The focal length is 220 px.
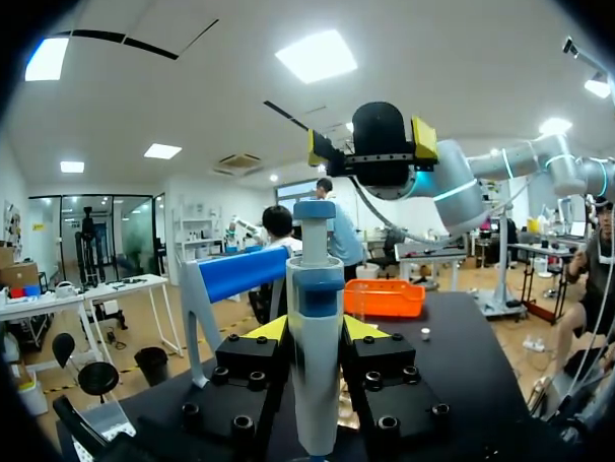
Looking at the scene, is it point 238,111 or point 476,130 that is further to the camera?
point 476,130

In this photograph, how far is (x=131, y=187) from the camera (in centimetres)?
413.4

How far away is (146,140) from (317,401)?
373.0 cm

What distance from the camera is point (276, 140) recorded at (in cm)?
348.0

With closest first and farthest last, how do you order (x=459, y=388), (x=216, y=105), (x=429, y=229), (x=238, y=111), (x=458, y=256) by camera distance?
(x=459, y=388)
(x=458, y=256)
(x=216, y=105)
(x=238, y=111)
(x=429, y=229)

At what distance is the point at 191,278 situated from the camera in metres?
0.28

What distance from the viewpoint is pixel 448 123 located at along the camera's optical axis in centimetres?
267.5

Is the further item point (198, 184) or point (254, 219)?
point (254, 219)

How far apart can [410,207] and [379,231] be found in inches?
46.66

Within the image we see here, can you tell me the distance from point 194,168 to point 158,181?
1367 mm

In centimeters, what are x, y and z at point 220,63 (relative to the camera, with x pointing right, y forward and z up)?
(-81.4, 142.3, 155.5)

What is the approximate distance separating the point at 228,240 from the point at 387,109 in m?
3.31

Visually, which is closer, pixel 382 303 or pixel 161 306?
pixel 382 303

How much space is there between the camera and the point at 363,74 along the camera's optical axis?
179.5 centimetres

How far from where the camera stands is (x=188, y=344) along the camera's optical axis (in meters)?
0.31

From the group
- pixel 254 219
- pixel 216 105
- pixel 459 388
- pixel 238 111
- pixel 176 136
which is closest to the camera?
pixel 459 388

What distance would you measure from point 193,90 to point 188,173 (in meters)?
3.10

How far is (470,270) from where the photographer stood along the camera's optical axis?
11.506 feet

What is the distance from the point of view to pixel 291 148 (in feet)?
13.01

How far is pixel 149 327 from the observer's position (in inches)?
77.20

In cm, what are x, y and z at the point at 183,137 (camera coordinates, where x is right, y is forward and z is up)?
(-193.3, 271.4, 145.6)

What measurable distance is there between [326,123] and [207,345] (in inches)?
129.33

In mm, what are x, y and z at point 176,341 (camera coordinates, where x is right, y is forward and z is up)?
(-1181, 1471, -972)
